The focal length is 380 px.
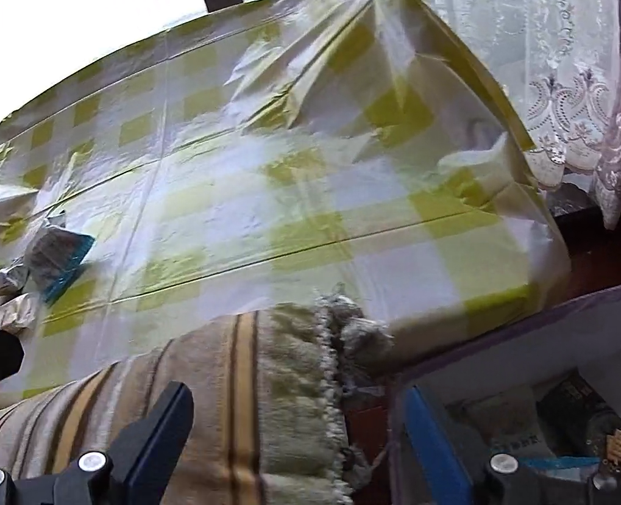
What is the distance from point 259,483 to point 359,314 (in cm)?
11.3

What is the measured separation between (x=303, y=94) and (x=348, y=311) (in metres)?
0.28

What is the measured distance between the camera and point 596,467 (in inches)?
7.59

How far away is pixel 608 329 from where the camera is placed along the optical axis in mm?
240

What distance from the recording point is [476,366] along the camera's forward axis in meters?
0.23

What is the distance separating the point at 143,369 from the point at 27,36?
3.240 feet

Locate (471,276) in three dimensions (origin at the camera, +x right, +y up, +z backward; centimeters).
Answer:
(10.1, -1.3, -22.0)

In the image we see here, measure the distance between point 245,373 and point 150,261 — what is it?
19.6 cm

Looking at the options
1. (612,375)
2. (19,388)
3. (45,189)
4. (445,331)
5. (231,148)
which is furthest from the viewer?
(45,189)

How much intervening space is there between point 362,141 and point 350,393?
0.24 metres

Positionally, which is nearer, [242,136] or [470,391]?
[470,391]

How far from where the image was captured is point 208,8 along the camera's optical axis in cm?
68.3

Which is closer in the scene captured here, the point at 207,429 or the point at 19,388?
the point at 207,429

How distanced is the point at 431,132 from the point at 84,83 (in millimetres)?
633

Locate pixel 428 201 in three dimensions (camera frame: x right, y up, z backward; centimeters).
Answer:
(9.1, 4.0, -27.9)

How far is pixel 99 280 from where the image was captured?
30.5 cm

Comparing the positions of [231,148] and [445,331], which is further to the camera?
[231,148]

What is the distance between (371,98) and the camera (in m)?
0.34

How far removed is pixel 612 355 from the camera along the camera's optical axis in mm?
275

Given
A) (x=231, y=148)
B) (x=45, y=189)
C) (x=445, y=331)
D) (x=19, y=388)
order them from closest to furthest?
(x=445, y=331), (x=19, y=388), (x=231, y=148), (x=45, y=189)

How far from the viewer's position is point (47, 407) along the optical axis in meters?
0.15

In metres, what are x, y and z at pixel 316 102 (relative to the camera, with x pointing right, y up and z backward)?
(0.007, 0.161, -0.380)

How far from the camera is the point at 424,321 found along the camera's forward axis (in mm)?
208
